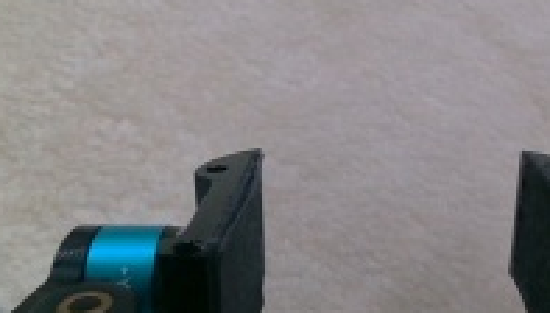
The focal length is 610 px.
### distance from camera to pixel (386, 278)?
Around 137 millimeters.

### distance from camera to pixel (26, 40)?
Around 182 millimeters.

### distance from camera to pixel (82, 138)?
Around 162 millimeters.

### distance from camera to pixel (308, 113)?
Around 163 millimeters.

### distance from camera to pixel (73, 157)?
Around 159 millimeters.

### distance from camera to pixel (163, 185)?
Around 153 millimeters.

